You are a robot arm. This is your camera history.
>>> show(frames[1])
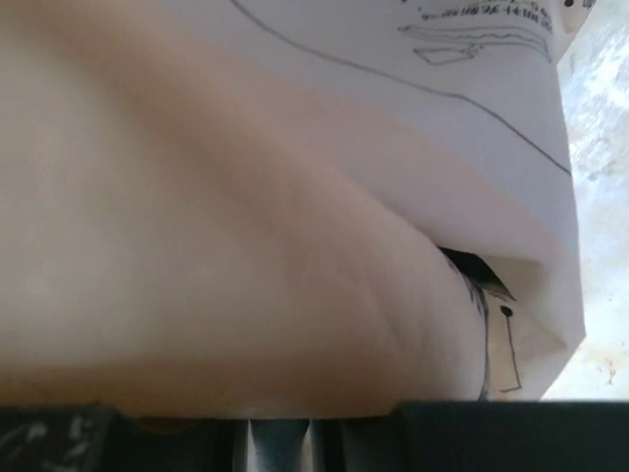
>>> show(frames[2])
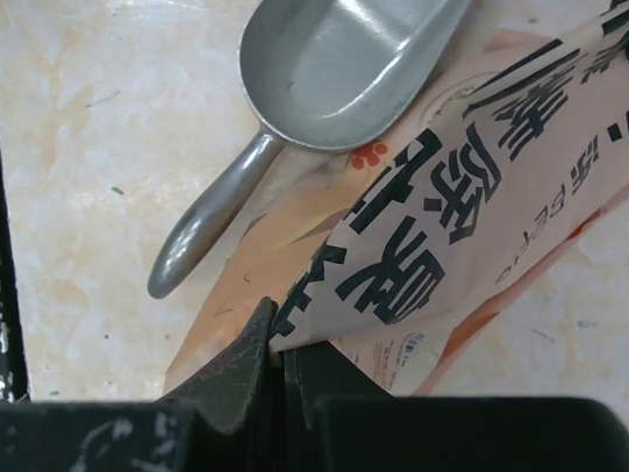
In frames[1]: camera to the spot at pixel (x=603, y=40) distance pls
12.5 cm.
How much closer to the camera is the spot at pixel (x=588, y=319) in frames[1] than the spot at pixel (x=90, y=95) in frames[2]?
8.7 cm.
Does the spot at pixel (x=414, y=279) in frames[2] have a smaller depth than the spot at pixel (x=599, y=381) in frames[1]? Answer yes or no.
Yes.
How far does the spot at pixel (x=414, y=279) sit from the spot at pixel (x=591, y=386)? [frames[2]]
22.4 cm.
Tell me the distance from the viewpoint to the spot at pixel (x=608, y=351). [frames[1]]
18.2 cm.
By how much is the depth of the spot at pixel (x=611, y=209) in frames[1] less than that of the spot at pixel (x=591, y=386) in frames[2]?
12.7 cm.
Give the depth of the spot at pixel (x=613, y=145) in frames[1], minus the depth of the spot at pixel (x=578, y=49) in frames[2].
2.9 cm.
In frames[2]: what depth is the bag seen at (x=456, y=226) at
11.4 cm.
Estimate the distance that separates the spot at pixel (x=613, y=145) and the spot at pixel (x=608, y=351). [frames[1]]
8.2 cm.
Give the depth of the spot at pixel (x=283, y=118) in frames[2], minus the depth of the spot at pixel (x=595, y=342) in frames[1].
5.8 cm.
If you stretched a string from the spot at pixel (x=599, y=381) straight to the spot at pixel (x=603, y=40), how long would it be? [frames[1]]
12.8 cm.
